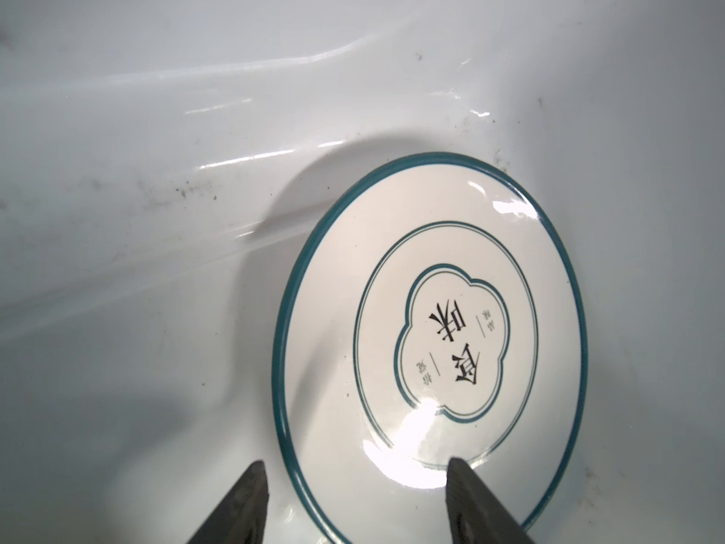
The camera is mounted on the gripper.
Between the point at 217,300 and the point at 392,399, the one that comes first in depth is the point at 217,300.
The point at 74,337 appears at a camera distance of 0.092 m.
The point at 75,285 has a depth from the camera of 0.092 m.
